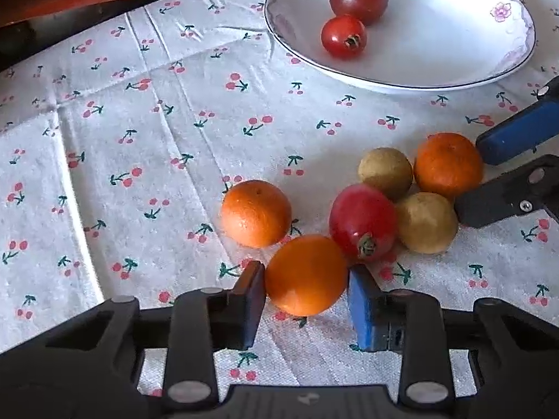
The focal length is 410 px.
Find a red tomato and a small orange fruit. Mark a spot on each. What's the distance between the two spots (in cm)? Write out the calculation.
Red tomato: at (363, 226), depth ≈ 15.7 cm
Small orange fruit: at (306, 275), depth ≈ 13.9 cm
Difference across the image ≈ 2.7 cm
Depth difference = 15.7 − 13.9 = 1.8 cm
Total distance = √(difference across the image² + depth difference²) = √(2.7² + 1.8²) = 3.2 cm
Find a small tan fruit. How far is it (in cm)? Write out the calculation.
Location: (427, 216)
Edges: (425, 193), (429, 253)
Apparent span = √((429 − 425)² + (253 − 193)²) = 60 px
Actual span ≈ 2.6 cm
Depth = focal length × actual span / apparent span = 410 × 2.6 / 60 = 17.8 cm
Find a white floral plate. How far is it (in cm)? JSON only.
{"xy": [451, 30], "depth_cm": 26.6}
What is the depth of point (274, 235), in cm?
16.7
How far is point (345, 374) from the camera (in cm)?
14.4
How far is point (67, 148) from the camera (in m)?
0.218
